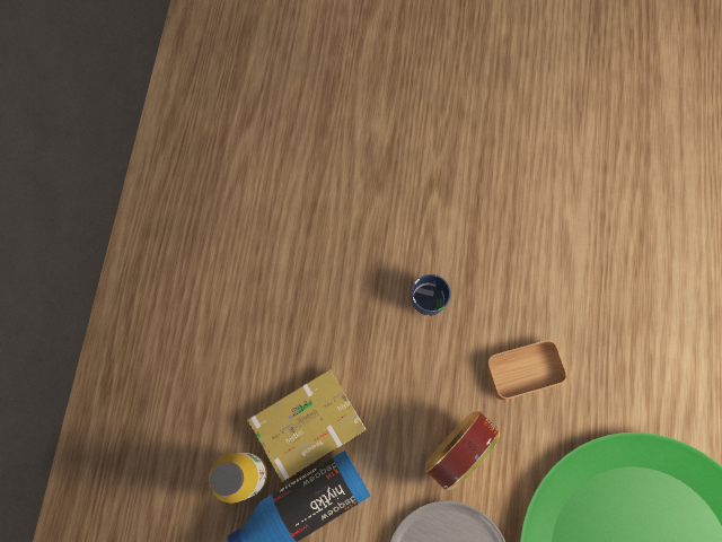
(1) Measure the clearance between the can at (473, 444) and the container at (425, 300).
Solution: 11.6 centimeters
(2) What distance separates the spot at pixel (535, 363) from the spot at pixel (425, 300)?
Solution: 14.5 centimeters
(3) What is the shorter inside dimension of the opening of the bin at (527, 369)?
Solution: 4.8 centimeters
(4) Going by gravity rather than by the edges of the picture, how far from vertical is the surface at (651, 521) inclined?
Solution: 90 deg
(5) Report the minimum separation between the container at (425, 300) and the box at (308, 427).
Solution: 12.0 centimeters
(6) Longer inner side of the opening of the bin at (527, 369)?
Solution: 7.9 centimeters
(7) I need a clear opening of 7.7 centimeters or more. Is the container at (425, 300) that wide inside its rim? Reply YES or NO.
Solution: NO
